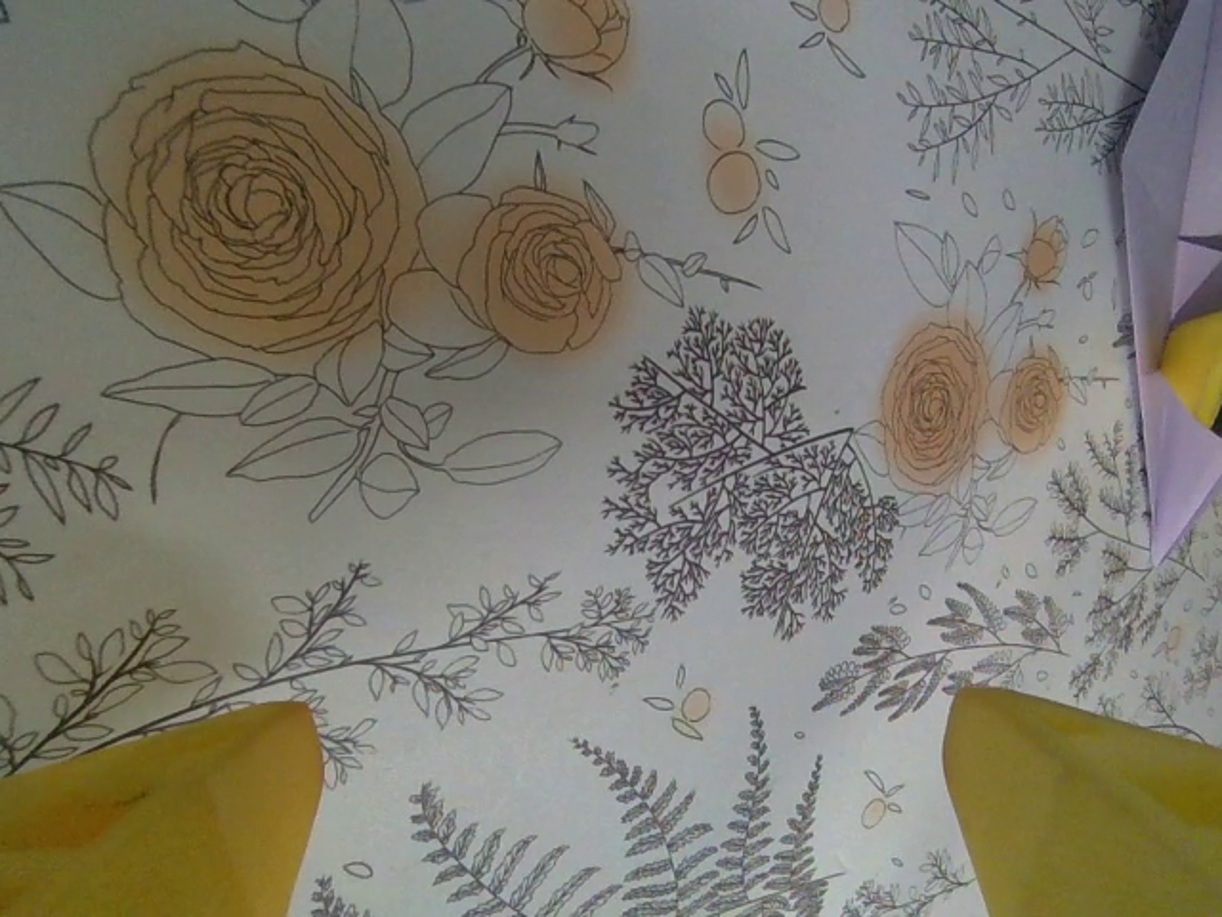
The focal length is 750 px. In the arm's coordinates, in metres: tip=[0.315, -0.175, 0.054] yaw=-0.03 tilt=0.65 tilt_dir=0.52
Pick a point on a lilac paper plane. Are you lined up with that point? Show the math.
Lilac paper plane: at (1173, 153)
Where the gripper would land, going straight down: (505, 638)
Error right in the picture ~ 0.215 m
Error up in the picture ~ 0.103 m
Picture right, in the arm's axes = (cos(yaw), sin(yaw)) = (cos(-0.03), sin(-0.03)) = (1.000, -0.030)
Picture up, in the arm's axes = (-sin(yaw), cos(yaw)) = (0.030, 1.000)
Move = error right * picture right + error up * picture up = 0.215 * (1.000, -0.030) + 0.103 * (0.030, 1.000) = (0.218, 0.097) m
Target = tip + move = (0.315, -0.175) + (0.218, 0.097) = (0.533, -0.078) m
Length of the move = sqrt(0.218**2 + 0.097**2) = 0.239 m
Lined up (within 0.02 m)? 0.239 >= 0.02, so no
